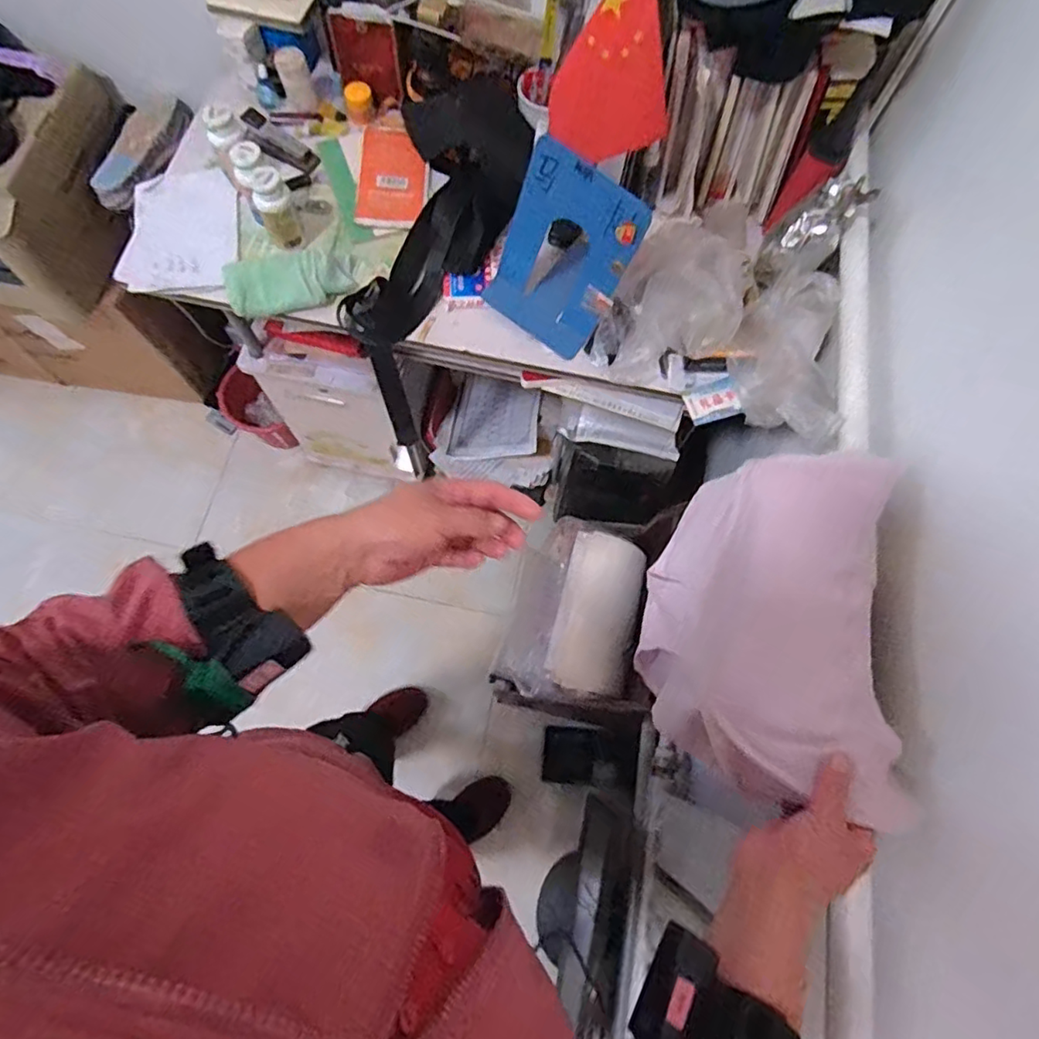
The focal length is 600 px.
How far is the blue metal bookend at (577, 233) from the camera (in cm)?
76.3
